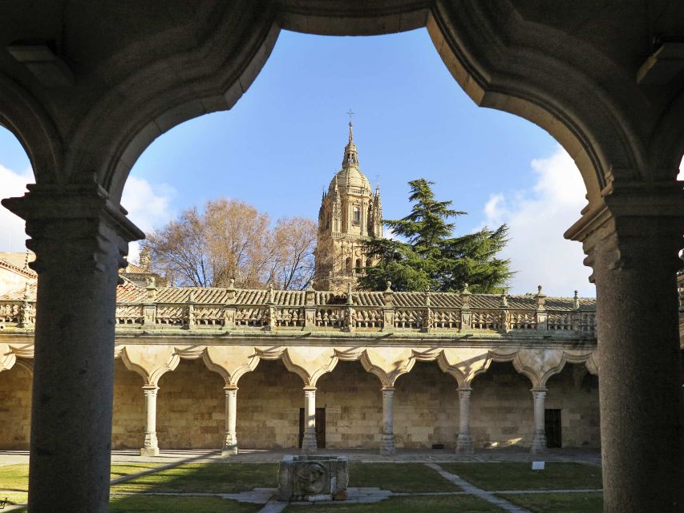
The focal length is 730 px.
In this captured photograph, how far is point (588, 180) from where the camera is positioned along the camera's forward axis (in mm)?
4746

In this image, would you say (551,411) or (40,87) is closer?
(40,87)

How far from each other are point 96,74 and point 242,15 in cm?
97

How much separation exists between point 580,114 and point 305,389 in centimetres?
1825

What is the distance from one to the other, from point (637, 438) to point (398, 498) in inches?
343

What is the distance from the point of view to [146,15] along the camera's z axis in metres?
4.40

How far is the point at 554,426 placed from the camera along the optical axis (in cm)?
2482

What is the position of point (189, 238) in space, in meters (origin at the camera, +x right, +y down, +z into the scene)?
(-8.15, -0.96, 39.09)

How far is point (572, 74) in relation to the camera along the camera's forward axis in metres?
4.48

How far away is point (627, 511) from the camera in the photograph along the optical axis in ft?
13.9

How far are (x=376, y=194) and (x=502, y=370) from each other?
45742 millimetres

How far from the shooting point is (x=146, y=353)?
21938 mm

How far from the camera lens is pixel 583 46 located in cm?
439

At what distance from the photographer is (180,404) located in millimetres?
24030

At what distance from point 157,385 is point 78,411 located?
19218 mm

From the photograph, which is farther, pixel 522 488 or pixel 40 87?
pixel 522 488

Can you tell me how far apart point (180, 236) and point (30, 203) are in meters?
35.1

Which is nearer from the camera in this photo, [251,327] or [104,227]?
[104,227]

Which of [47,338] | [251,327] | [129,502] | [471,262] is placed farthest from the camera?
[471,262]

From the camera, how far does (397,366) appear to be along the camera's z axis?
2223 cm

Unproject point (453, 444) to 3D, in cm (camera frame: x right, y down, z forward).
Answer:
(371, 626, 2429)

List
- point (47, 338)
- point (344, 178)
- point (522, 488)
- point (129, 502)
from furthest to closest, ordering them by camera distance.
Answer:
point (344, 178)
point (522, 488)
point (129, 502)
point (47, 338)

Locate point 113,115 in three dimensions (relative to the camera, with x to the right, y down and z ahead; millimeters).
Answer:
(-1419, -874, 4535)
